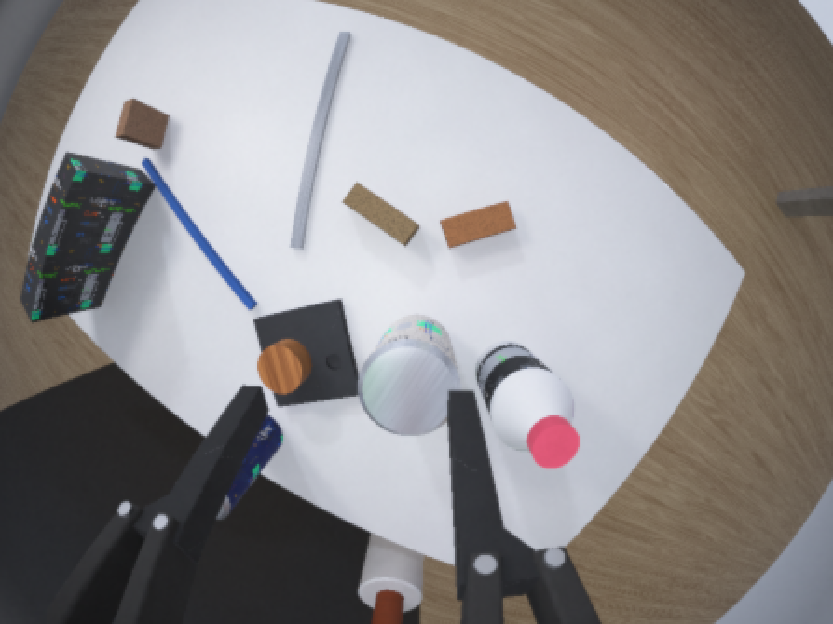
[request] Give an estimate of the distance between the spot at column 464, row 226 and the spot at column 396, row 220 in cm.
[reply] 6.0cm.
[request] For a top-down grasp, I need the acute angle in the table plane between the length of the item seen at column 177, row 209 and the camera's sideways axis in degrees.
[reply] 48 degrees.
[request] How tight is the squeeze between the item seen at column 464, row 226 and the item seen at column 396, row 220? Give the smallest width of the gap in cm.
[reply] 1.9cm.
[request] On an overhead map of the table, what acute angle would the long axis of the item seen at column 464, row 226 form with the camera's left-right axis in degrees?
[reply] 18 degrees.
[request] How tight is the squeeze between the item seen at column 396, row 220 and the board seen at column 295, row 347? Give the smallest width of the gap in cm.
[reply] 7.5cm.
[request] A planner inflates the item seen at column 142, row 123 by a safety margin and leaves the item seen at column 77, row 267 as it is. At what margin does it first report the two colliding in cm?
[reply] 2.9cm.
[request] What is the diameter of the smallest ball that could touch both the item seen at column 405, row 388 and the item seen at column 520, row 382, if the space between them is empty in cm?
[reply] 2.7cm.
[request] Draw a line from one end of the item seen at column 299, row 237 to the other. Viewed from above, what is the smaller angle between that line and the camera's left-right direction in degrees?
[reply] 81 degrees.
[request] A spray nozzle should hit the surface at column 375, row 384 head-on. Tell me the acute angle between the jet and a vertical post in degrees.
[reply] 0 degrees.
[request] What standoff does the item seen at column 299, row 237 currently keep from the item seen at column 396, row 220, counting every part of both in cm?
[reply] 3.8cm.
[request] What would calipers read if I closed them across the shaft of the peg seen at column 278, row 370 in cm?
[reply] 4.7cm.
